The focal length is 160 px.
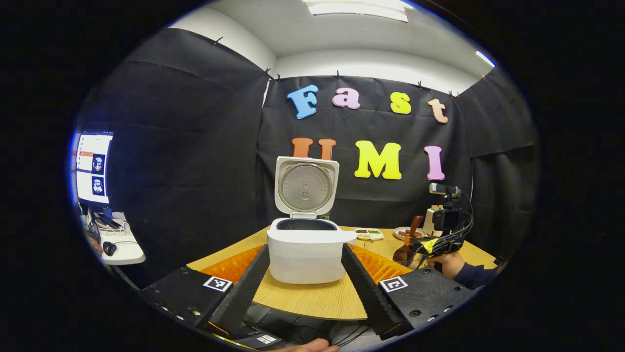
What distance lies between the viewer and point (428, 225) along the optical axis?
68.0cm

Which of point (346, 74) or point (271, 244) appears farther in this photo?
point (346, 74)

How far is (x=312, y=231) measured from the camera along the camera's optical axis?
358 millimetres

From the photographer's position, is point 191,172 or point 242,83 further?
point 242,83

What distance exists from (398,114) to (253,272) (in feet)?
4.329

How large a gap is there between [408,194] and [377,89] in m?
0.992

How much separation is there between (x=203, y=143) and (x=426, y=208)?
156.3 cm

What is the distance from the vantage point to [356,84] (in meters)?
1.065

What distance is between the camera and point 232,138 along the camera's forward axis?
918mm

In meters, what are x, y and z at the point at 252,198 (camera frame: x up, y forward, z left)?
(-0.165, 1.114, 0.446)

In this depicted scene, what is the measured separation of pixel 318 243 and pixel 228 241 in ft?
3.029

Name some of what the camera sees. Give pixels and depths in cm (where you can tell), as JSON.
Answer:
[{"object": "rice cooker", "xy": [303, 253], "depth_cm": 30.6}, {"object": "table", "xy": [312, 298]}]

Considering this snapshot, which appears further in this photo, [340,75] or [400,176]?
[340,75]

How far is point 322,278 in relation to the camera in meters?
0.330

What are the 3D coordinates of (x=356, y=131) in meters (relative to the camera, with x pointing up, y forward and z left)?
(0.405, 1.070, -0.330)

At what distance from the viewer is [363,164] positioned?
103.9cm

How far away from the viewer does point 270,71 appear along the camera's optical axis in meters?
1.122

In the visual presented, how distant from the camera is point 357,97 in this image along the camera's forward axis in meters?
1.070
